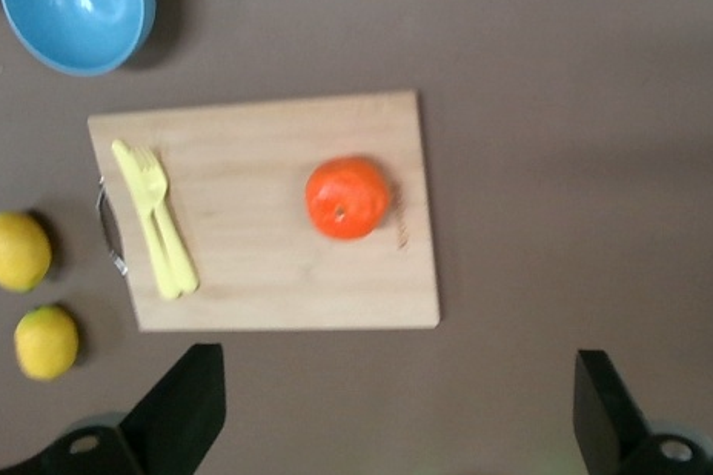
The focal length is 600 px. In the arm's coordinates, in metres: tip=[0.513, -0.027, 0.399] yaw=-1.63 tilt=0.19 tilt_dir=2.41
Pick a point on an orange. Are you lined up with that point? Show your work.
Orange: pixel (346, 192)
Spot straight below the gripper: (477, 122)
Offset right in the picture ~ -0.110 m
Offset up in the picture ~ -0.051 m
Picture right, in the arm's axes = (cos(yaw), sin(yaw)) = (cos(-1.63), sin(-1.63)) = (-0.059, -0.998)
Picture up, in the arm's axes = (-sin(yaw), cos(yaw)) = (0.998, -0.059)
Move = offset right * picture right + offset up * picture up = -0.110 * (-0.059, -0.998) + (-0.051) * (0.998, -0.059) = (-0.044, 0.113) m
Goal = tip + move = (0.513, -0.027) + (-0.044, 0.113) = (0.469, 0.086) m
Length of the move = sqrt((-0.044)**2 + 0.113**2) = 0.121 m
Lined up (within 0.02 m)? 0.121 >= 0.02, so no
